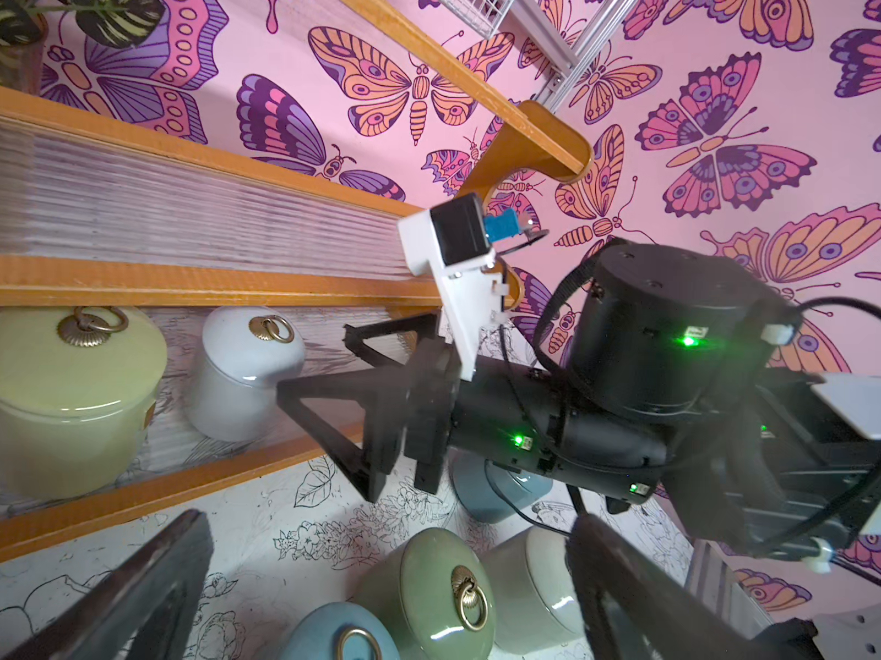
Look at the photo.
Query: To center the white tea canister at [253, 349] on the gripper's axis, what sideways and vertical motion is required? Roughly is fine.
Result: left by 0.09 m; down by 0.04 m
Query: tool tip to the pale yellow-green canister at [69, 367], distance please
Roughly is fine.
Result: 0.18 m
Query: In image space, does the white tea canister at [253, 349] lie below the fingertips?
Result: no
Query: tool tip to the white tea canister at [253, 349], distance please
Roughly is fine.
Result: 0.19 m
